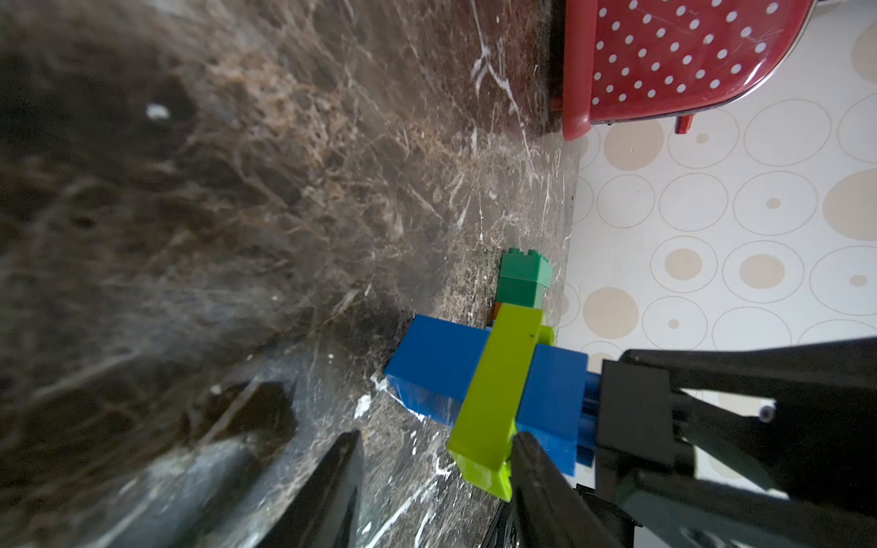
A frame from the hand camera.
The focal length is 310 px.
Input: Fingertips: closer than 0.051 m to the blue brick at (434,364)?
Output: Yes.
